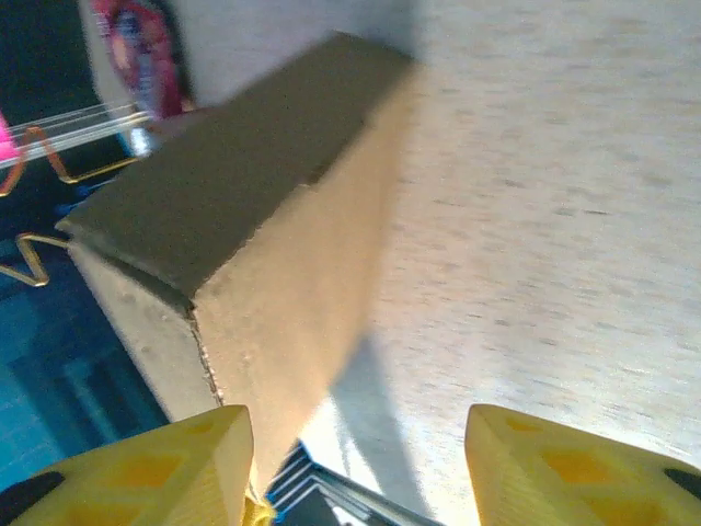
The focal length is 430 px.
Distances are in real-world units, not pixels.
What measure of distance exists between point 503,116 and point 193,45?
10.95 inches

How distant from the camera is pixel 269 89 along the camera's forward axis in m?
0.161

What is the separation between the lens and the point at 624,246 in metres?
0.145

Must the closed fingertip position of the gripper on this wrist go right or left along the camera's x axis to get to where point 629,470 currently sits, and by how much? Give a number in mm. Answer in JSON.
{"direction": "right", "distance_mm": 40}

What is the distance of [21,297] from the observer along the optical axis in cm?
65.0

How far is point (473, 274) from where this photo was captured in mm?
209

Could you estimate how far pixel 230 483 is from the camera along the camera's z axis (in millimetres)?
80

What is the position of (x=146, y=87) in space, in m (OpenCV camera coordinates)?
(-0.173, -0.152, 0.357)

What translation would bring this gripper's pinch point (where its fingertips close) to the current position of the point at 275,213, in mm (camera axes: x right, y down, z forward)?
(-24, -50, 32)

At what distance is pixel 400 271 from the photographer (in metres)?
0.257

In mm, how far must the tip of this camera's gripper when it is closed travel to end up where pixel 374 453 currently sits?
390

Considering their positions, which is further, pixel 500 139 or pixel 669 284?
pixel 500 139

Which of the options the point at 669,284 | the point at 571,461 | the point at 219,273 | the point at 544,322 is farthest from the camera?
the point at 544,322

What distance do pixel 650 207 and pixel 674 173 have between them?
0.013 m

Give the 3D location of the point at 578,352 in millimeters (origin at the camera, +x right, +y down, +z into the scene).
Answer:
(96, 36, 181)

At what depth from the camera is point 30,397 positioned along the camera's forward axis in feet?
2.060

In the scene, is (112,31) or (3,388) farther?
(3,388)

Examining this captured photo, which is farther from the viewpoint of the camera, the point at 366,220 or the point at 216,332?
the point at 366,220

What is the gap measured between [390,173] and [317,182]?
76 mm

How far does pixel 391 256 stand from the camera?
0.843ft

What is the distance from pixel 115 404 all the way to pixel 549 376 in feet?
2.240

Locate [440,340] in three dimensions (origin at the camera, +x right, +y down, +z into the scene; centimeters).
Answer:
(5.3, 4.4, 25.7)

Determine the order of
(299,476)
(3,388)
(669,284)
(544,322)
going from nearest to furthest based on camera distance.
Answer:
(669,284)
(544,322)
(3,388)
(299,476)

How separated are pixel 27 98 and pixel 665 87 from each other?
31.16 inches

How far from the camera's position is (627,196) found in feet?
0.449

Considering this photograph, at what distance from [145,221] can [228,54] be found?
22.3 cm

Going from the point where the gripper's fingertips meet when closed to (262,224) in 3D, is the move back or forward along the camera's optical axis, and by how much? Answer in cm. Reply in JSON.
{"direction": "forward", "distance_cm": 2.9}
